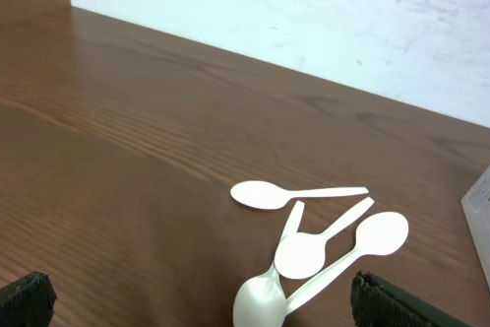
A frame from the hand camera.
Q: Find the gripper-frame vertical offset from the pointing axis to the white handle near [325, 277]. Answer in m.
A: Down: 0.118 m.
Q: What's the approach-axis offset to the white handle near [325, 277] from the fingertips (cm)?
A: 13.1 cm.
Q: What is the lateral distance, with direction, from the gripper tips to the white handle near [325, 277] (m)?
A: Right: 0.106 m.
